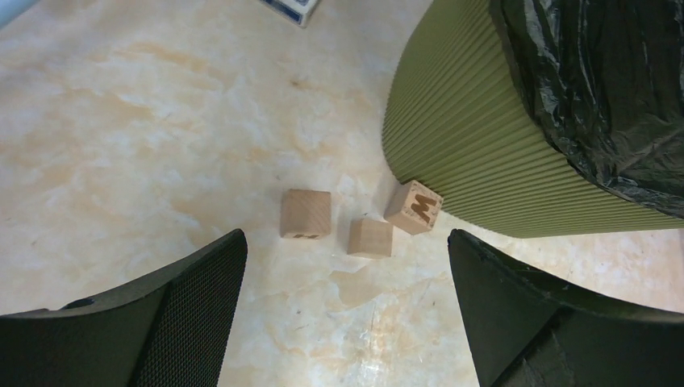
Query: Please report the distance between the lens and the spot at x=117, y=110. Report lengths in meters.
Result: 0.238 m
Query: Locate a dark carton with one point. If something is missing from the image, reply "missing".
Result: missing
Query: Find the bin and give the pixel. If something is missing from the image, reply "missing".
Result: x=468, y=137
